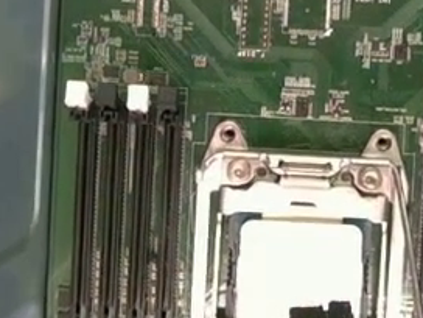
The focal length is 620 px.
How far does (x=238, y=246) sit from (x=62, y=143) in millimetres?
73

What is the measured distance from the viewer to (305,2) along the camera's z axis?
21.4 cm

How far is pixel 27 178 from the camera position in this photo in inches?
8.56

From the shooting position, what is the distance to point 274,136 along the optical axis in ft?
0.727

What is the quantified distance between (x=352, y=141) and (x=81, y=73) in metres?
0.100

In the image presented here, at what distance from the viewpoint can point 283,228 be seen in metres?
0.217

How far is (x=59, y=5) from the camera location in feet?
0.738

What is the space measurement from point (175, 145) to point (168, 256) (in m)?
0.040

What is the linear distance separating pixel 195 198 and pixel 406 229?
7.6 centimetres

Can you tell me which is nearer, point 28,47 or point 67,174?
point 28,47

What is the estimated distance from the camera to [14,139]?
0.672 feet

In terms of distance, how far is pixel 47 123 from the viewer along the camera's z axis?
0.225m

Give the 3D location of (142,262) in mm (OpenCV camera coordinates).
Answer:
(-24, 36, 231)

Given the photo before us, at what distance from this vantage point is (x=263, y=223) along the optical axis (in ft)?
0.715

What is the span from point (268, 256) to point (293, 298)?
1.7cm

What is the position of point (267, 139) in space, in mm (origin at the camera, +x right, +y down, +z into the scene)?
(20, -7, 222)

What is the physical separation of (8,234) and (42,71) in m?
0.056

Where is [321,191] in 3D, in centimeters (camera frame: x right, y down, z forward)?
(3.8, 1.1, 21.5)

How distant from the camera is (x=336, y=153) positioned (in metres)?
0.219
